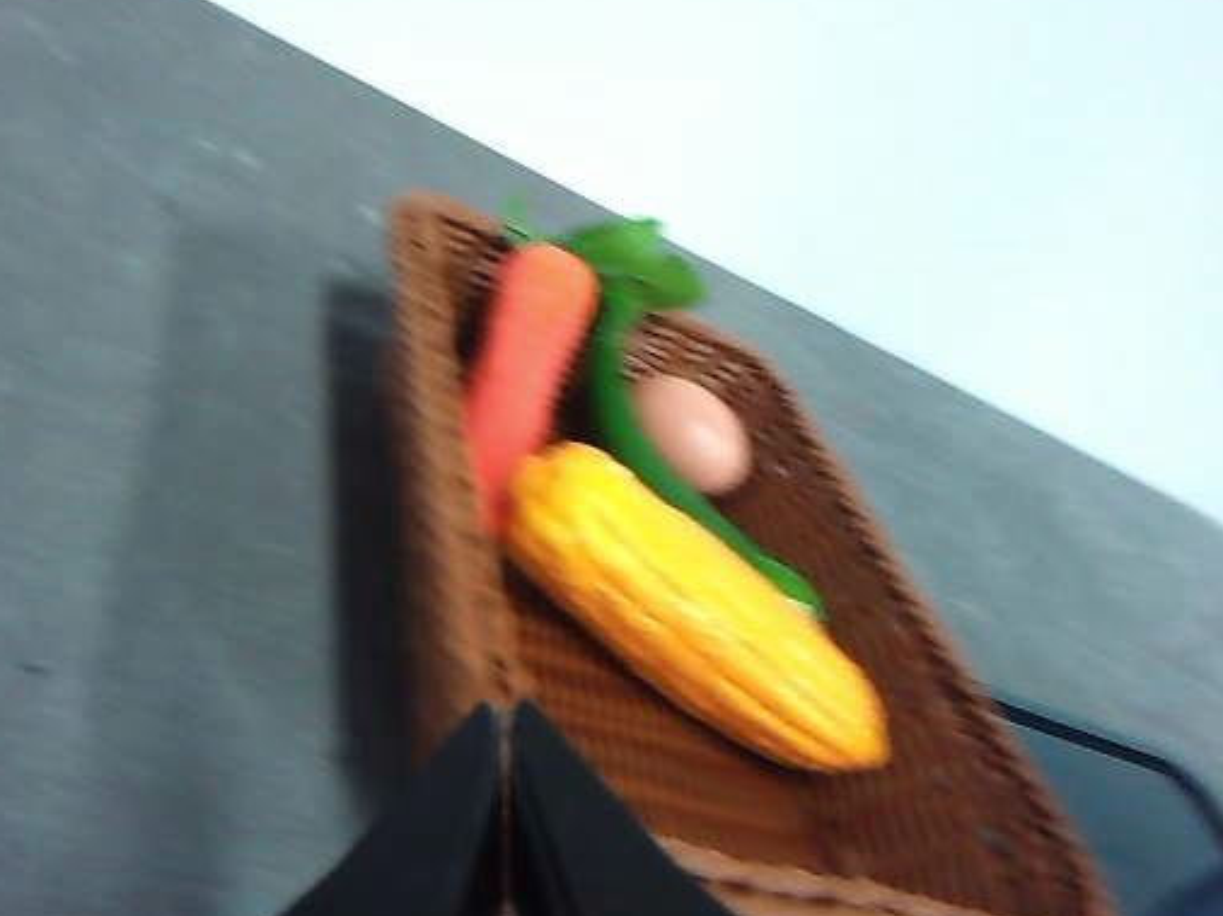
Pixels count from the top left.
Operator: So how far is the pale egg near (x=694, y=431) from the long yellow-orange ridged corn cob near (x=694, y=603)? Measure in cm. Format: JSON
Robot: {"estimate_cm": 13.4}
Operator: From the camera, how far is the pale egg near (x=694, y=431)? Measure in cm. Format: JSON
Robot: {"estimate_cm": 43.5}
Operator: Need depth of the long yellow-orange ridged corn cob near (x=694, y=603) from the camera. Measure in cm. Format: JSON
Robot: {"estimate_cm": 31.4}
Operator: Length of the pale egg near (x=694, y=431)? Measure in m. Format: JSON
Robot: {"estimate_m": 0.058}
